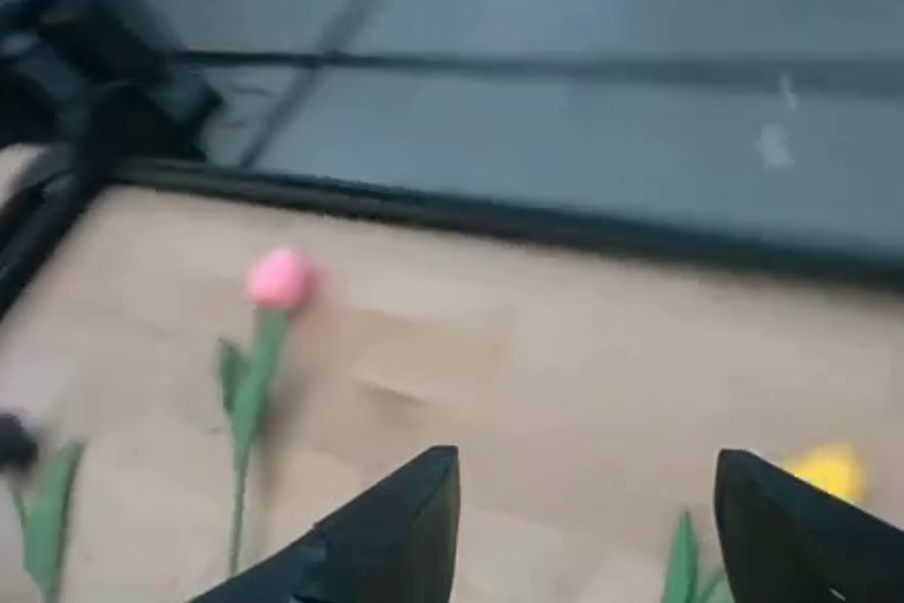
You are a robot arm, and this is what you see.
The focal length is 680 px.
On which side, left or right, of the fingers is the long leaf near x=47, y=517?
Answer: Left
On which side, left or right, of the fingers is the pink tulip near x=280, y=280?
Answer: Left
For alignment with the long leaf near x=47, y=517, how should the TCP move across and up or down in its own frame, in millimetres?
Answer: Left: 305 millimetres, down: 182 millimetres
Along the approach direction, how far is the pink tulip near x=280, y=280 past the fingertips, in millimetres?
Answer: About 322 millimetres
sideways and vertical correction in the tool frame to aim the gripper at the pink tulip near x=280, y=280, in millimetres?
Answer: Left: 168 millimetres, down: 51 millimetres
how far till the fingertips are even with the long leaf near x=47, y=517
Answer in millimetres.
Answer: About 255 millimetres
